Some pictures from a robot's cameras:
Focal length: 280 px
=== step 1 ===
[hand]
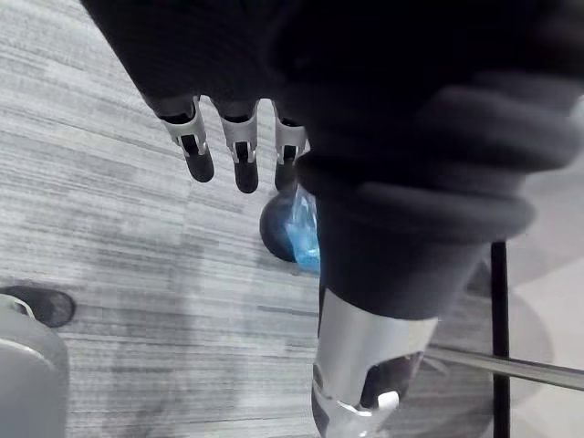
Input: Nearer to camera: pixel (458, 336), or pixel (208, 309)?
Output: pixel (208, 309)
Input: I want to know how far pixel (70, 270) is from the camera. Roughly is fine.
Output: roughly 455 mm
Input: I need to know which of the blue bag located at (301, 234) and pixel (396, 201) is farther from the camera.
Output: the blue bag located at (301, 234)
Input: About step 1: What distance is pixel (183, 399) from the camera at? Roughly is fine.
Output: roughly 509 mm
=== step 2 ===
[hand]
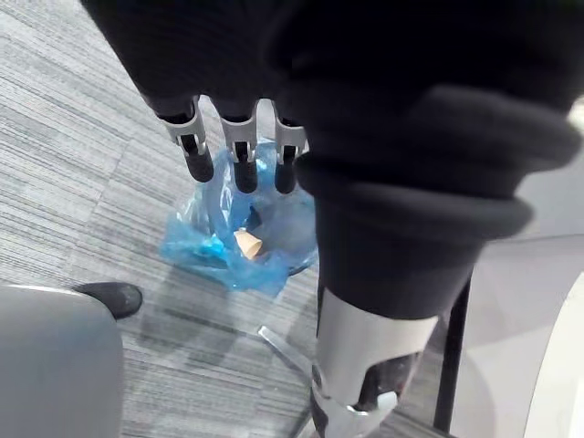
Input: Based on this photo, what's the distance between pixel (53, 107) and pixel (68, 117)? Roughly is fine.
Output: roughly 25 mm
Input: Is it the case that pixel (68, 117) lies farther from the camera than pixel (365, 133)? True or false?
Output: true
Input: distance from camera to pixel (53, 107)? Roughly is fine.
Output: roughly 486 mm
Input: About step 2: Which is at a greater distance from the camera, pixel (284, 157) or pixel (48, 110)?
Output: pixel (48, 110)
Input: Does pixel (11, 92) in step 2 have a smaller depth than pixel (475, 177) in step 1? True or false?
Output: false
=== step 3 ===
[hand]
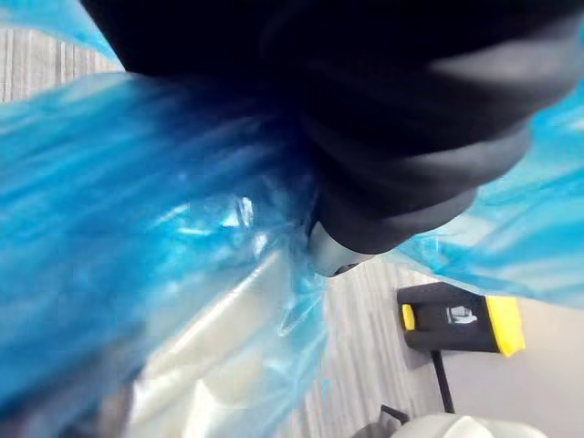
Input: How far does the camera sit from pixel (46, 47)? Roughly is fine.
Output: roughly 555 mm
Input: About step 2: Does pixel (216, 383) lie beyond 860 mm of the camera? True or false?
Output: false
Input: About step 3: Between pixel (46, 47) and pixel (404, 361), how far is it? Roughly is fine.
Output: roughly 1577 mm
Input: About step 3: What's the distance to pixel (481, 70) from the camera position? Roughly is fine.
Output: roughly 62 mm
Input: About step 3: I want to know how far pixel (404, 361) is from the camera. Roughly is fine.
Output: roughly 1279 mm
